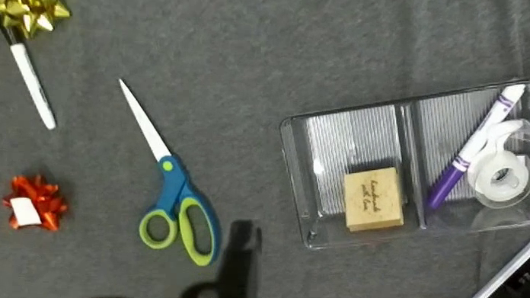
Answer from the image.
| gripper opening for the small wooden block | 5.2 centimetres. |
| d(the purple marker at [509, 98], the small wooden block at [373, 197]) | 15.0 centimetres. |
